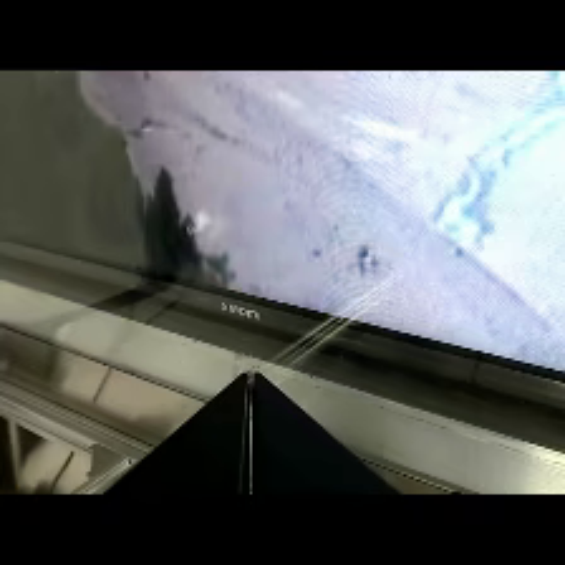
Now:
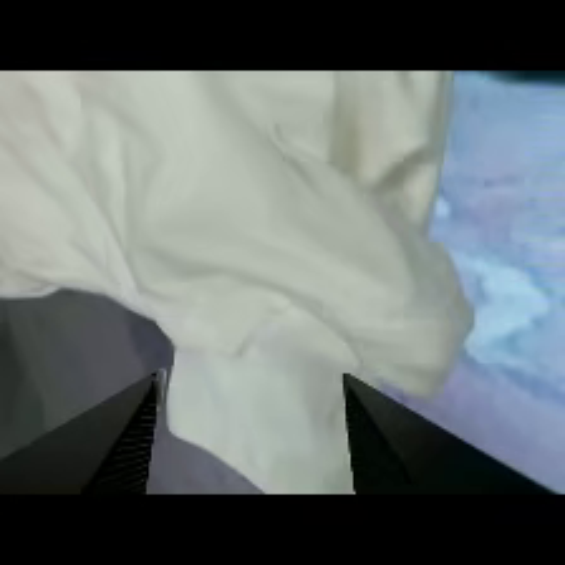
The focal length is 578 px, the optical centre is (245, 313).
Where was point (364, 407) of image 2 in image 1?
on the gripper
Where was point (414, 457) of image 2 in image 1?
on the gripper
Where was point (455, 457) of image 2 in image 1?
on the gripper
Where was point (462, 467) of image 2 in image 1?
on the gripper
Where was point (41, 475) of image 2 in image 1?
on the gripper
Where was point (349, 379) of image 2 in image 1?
on the gripper
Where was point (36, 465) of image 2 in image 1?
on the gripper
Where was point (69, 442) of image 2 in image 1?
on the gripper
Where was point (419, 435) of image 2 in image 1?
on the gripper
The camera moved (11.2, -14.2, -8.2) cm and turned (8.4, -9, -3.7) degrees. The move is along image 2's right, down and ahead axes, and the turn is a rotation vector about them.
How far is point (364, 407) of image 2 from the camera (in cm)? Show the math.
Match in image 1: it moves with the camera, so can't triangulate
Depth ≈ 16.9 cm
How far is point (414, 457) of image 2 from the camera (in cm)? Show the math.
Match in image 1: it moves with the camera, so can't triangulate
Depth ≈ 13.7 cm
